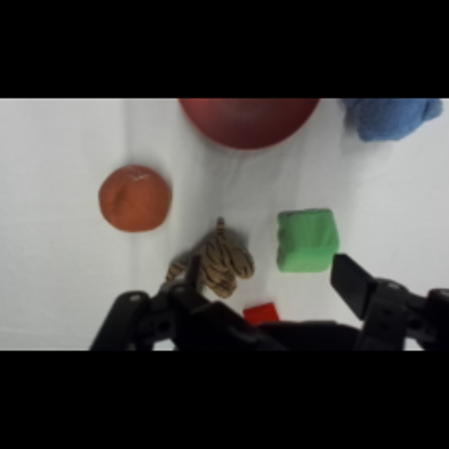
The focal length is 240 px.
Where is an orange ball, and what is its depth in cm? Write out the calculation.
Position in the image: (135, 197)
Edge pixels: (99, 198), (171, 198)
Span in pixels = 171 - 99 = 72 px
True span ≈ 9.2 cm
Distance = focal length × true span / span in pixels = 240 × 9.2 / 72 = 30.7 cm
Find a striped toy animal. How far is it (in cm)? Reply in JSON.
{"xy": [213, 265], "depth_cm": 34.8}
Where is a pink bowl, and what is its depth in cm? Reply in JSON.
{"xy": [249, 121], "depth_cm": 33.7}
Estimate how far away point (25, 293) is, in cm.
42.2
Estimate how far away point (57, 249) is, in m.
0.40
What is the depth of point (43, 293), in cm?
42.2
